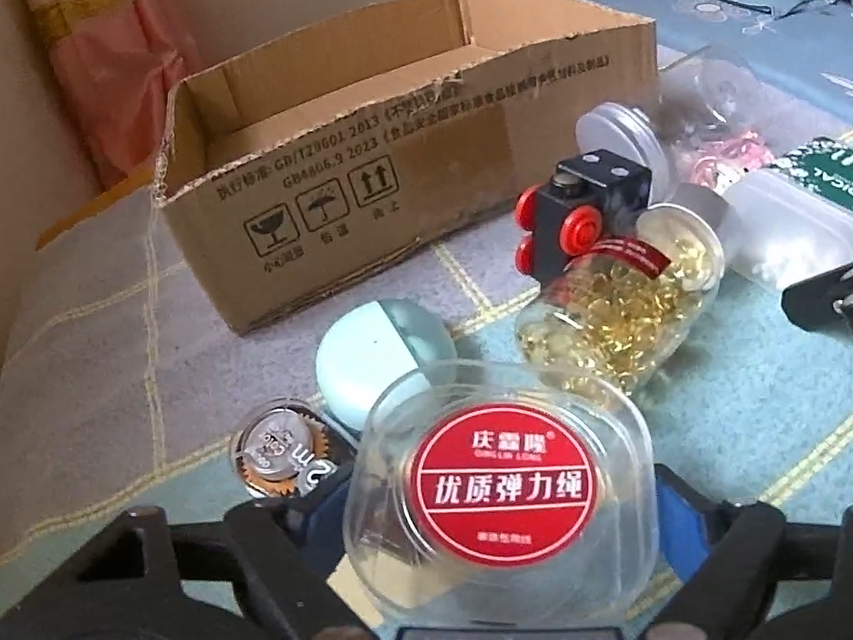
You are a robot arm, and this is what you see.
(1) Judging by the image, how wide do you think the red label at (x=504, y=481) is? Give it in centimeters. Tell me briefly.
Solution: It measures about 4.1 centimetres.
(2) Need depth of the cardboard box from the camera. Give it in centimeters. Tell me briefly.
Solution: The cardboard box sits about 21.0 centimetres away.
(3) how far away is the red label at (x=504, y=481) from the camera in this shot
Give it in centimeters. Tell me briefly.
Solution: Close to 12.2 centimetres.
